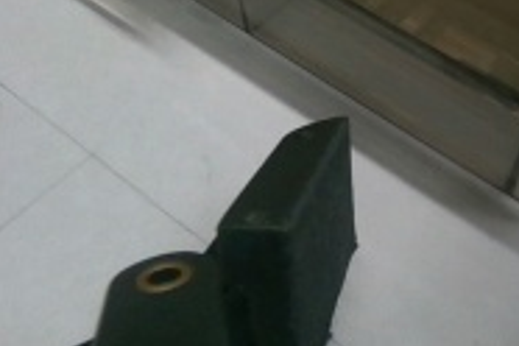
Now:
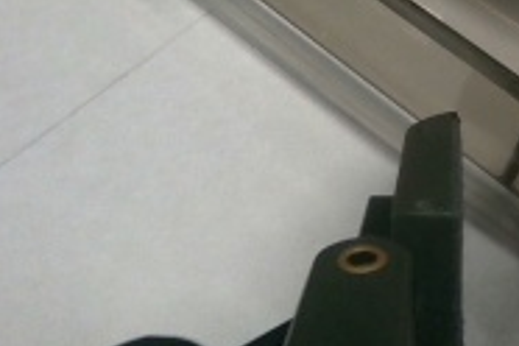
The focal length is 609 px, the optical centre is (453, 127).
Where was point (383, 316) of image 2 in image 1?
on the gripper
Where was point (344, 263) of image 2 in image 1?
on the gripper
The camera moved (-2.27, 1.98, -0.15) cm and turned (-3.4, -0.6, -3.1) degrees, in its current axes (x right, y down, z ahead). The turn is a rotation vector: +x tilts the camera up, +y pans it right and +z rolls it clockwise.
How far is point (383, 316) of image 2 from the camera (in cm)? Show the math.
In image 1: it moves with the camera, so can't triangulate
Depth by eye ≈ 5.7 cm
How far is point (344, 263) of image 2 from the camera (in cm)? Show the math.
In image 1: it moves with the camera, so can't triangulate
Depth by eye ≈ 6.3 cm
